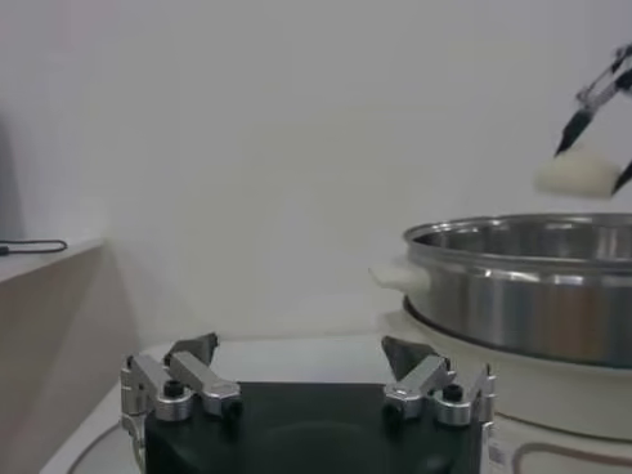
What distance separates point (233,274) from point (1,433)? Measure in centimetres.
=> 58 cm.
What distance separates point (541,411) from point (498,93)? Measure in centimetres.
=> 55 cm.
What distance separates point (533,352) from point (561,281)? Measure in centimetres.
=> 6 cm.
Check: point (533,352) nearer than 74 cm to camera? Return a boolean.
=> True
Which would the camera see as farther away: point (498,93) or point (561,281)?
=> Point (498,93).
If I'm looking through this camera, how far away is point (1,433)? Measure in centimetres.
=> 79 cm.
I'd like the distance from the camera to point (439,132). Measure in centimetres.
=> 73 cm.
